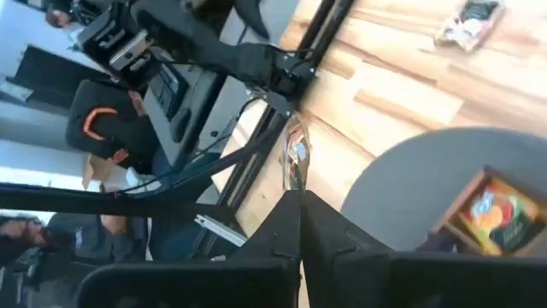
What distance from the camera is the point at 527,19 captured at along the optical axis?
35.8 cm

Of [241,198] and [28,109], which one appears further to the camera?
[28,109]

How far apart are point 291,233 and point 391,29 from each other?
0.54 m

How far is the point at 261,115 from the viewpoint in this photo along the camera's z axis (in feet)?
2.37

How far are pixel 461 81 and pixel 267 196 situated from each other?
437mm

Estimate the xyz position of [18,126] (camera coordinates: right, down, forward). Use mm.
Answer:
(-3798, -448, 4122)

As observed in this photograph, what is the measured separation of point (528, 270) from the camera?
3.5 centimetres

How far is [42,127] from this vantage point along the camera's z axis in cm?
425.6

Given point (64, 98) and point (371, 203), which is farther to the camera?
point (64, 98)

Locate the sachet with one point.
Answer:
(293, 181)

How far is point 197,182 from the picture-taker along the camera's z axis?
614mm

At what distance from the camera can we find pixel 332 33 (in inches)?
23.64

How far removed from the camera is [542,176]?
1.036 feet

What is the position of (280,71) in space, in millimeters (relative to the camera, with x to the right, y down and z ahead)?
(21, -184, 602)

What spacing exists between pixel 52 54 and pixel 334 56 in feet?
16.26

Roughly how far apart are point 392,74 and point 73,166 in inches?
212.08

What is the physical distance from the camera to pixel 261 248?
0.204 feet

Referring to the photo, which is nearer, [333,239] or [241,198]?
[333,239]
